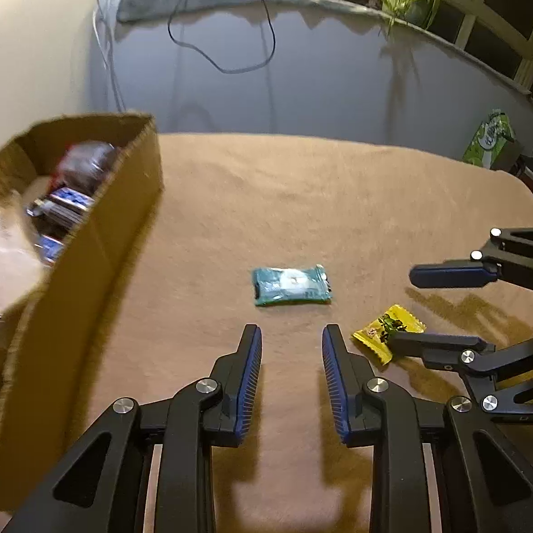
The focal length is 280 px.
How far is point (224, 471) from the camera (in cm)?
9.1
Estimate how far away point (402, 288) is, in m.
0.17
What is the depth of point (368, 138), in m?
0.69
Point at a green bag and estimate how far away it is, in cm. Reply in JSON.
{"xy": [491, 138], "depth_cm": 61.7}
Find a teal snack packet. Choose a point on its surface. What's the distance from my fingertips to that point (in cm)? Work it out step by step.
Where the fingertips would meet: at (291, 333), depth ≈ 13.1 cm
Teal snack packet: at (291, 285), depth ≈ 15.6 cm
Forward = object depth - fingertip depth = 15.6 - 13.1 = 2.5 cm
Right of the fingertips ≈ 0.0 cm
Down from the fingertips ≈ -2.1 cm
Straight-line distance = √(forward² + right² + down²) = √(2.5² + 0.0² + (-2.1)²) = 3.3 cm
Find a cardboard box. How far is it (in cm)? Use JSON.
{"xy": [84, 249], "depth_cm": 10.1}
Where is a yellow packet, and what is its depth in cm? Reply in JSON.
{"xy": [383, 329], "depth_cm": 14.8}
